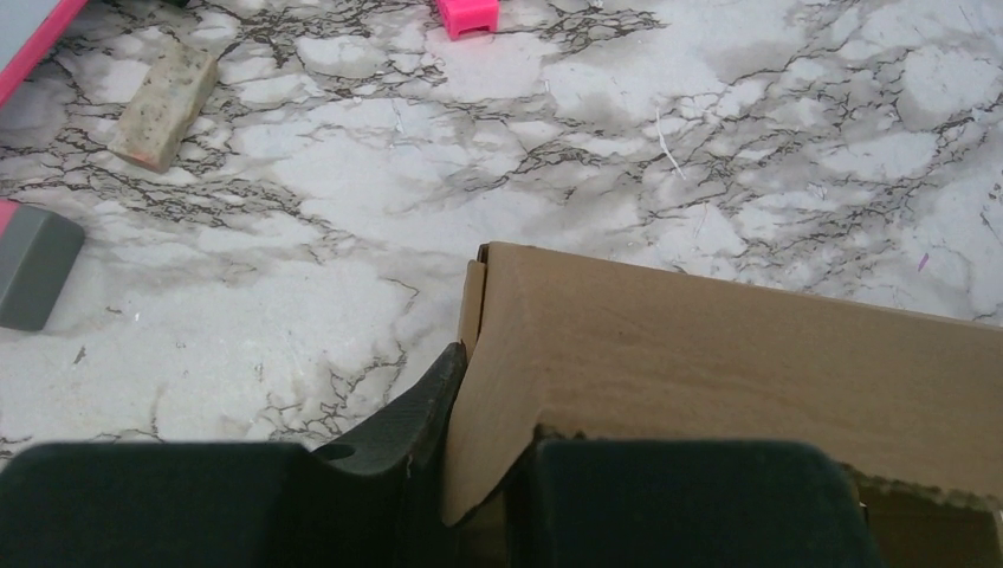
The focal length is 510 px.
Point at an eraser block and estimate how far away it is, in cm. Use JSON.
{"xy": [164, 105], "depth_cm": 20.5}
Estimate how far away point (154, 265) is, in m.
0.202
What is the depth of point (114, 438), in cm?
18.6
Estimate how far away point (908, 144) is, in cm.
27.5
